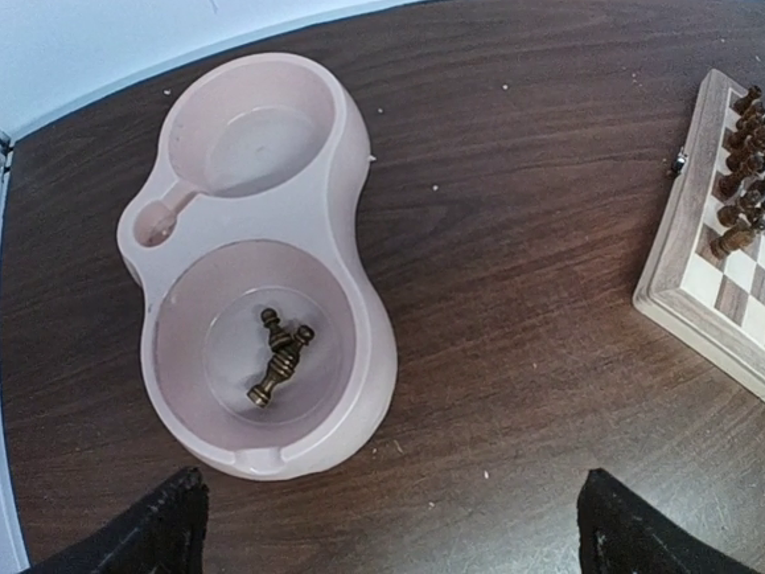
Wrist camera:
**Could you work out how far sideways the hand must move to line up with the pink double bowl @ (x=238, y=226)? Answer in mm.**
left: 94 mm

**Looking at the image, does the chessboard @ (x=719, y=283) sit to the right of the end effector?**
yes

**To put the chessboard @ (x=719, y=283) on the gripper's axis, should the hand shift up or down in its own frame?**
down

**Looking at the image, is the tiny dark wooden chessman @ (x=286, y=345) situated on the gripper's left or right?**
left

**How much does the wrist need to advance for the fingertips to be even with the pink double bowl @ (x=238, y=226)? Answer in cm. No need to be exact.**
18 cm

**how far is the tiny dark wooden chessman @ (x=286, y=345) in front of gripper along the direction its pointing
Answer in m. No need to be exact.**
0.16 m

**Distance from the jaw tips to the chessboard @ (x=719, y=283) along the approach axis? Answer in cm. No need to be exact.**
18 cm

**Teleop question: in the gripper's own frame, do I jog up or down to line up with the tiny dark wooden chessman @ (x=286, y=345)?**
down

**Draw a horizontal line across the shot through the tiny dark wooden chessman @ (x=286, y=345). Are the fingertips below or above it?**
below

